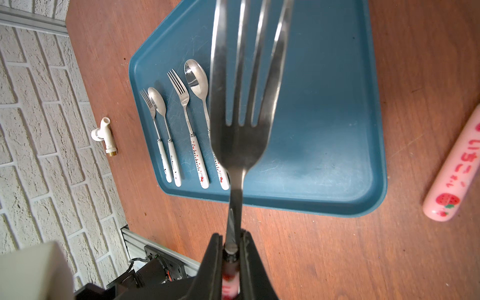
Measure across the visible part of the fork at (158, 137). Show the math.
True span ≈ 17.9 cm
Edges: (144, 89), (171, 180)
Span in the image = √((171 - 144)² + (180 - 89)²) = 95 px
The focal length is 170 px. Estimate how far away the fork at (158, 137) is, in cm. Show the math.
Distance from the camera = focal length × true span / span in the image = 170 × 17.9 / 95 = 32.0 cm
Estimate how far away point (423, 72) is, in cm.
12.2
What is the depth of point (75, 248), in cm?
60.4
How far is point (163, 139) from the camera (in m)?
0.332
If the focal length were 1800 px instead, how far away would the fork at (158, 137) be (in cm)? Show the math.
Distance from the camera = focal length × true span / span in the image = 1800 × 17.9 / 95 = 339.2 cm
